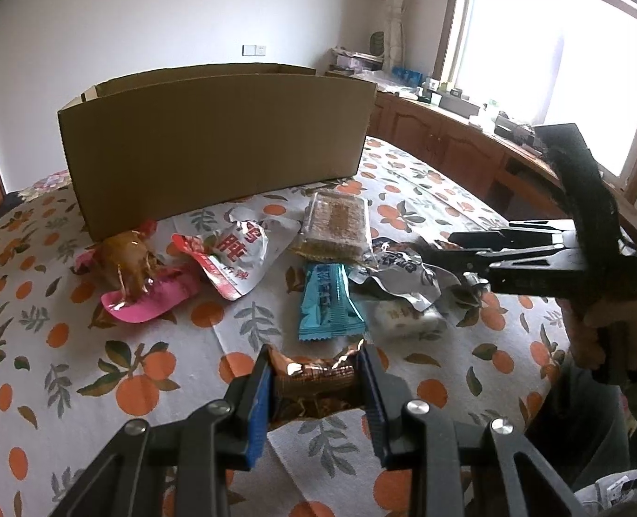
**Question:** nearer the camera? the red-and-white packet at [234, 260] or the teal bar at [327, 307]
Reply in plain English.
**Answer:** The teal bar is the nearer one.

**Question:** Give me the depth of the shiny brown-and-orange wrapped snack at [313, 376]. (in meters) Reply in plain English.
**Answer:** The shiny brown-and-orange wrapped snack at [313, 376] sits about 0.100 m away.

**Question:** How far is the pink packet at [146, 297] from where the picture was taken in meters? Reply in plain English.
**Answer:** The pink packet at [146, 297] sits about 0.148 m away.

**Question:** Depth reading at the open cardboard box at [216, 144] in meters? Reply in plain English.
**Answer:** Roughly 0.218 m from the viewpoint.

